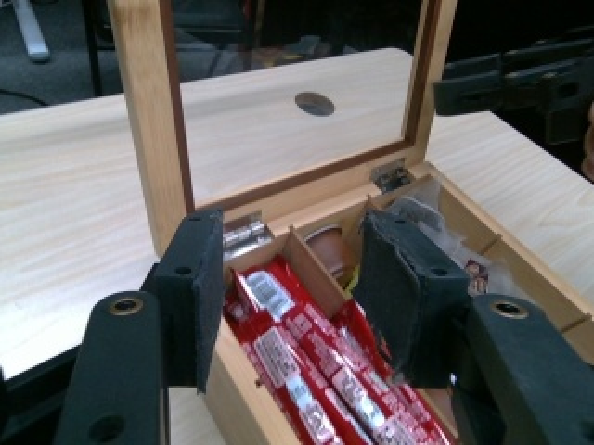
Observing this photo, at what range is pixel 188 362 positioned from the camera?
76 mm

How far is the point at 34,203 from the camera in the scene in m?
0.298

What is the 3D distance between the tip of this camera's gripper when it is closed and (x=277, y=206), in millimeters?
140

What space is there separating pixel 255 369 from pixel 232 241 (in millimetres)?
74

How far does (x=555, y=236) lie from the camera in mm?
439

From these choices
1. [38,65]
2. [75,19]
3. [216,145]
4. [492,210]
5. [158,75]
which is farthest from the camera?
[75,19]

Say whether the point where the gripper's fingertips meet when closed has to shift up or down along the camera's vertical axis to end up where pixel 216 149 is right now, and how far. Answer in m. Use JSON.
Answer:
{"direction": "up", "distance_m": 0.047}

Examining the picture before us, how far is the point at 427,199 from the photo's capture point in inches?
12.39

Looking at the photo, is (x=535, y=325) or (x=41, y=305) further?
(x=41, y=305)

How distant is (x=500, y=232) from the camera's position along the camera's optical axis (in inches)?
11.84

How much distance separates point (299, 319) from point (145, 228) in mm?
159

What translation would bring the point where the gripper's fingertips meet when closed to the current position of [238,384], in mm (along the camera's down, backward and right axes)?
(67, -68, -26)

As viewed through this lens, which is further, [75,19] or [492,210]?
[75,19]

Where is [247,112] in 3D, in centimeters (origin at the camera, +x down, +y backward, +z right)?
(-6.1, -22.0, -2.7)

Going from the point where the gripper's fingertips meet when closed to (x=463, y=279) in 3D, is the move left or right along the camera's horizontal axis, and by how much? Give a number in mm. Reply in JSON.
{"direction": "right", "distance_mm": 32}

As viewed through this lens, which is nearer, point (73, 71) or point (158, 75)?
point (158, 75)

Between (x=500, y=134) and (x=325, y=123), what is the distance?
0.386 m

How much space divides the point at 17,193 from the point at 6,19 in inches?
67.93

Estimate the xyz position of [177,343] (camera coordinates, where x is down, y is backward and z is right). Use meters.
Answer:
(0.023, -0.074, -0.023)

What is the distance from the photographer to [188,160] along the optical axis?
19.8 centimetres

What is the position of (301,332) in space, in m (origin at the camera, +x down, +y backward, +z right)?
(0.059, -0.217, 0.002)

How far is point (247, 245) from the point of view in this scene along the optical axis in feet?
0.780

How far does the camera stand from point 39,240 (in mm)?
279

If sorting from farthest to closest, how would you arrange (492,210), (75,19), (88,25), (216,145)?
(75,19), (88,25), (492,210), (216,145)

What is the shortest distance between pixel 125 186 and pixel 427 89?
9.91 inches

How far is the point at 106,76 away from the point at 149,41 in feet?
4.927

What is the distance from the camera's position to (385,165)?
30.7 centimetres
